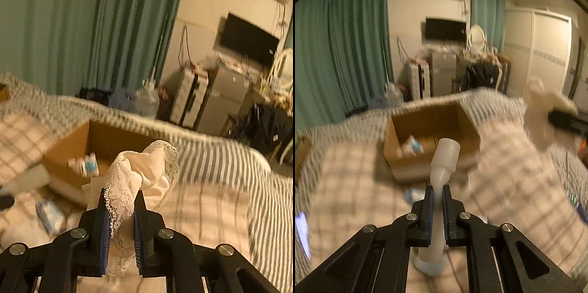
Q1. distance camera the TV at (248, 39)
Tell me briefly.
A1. Depth: 6.1 feet.

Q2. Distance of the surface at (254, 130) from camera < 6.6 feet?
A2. yep

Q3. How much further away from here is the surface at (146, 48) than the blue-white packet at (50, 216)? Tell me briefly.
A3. It's 6.2 feet farther away.

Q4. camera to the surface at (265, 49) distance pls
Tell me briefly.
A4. 6.1 feet or so.

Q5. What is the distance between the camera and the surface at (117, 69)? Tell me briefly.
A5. The camera is 7.7 feet from the surface at (117, 69).

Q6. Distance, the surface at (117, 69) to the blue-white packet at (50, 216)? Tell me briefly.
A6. Approximately 7.6 feet.

